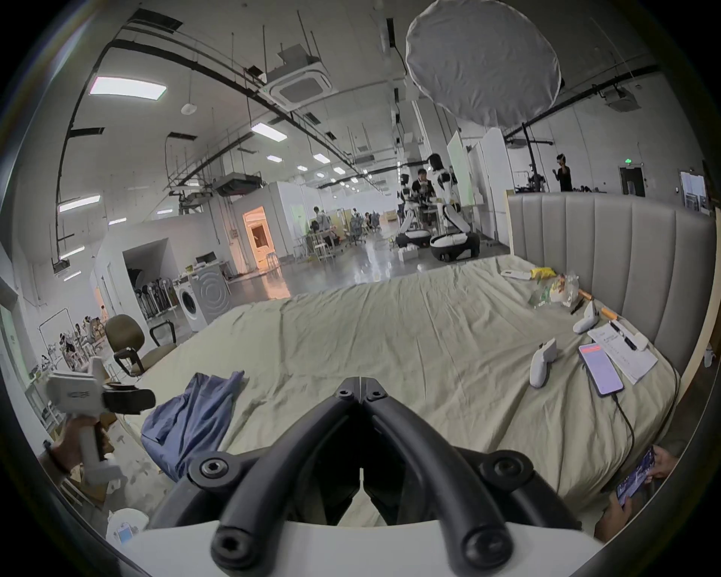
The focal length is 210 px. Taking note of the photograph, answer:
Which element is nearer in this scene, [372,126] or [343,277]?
[343,277]

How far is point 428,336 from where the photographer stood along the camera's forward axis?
593 mm

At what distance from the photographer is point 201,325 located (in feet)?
7.771

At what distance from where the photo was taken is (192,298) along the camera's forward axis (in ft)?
7.300

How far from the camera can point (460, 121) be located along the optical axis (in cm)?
448.9

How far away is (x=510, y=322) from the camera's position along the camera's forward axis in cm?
52.4

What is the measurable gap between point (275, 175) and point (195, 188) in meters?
3.032

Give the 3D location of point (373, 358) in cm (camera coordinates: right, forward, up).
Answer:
(3.4, 55.6, -19.0)

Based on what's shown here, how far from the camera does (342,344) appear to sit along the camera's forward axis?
66.3 centimetres

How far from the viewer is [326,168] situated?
22.936 feet

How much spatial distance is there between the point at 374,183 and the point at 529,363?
755.4 centimetres

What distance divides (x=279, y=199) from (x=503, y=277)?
740.7 centimetres

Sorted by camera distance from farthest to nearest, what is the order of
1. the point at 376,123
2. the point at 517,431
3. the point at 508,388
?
the point at 376,123, the point at 508,388, the point at 517,431

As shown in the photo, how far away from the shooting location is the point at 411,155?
627.1 centimetres

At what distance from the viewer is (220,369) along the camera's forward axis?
2.106 ft

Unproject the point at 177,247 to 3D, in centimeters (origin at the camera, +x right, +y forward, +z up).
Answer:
(-590.5, 511.8, 133.5)

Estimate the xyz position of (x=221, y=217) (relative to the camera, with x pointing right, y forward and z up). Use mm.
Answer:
(-5042, 6401, 2593)

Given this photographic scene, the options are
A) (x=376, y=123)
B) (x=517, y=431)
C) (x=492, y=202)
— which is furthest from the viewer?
(x=376, y=123)

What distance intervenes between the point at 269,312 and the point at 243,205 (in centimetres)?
757.5

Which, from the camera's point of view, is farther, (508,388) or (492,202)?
(492,202)

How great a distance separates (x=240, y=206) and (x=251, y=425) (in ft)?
27.589

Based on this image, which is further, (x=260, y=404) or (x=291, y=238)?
(x=291, y=238)

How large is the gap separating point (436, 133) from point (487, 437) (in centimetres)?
656.8
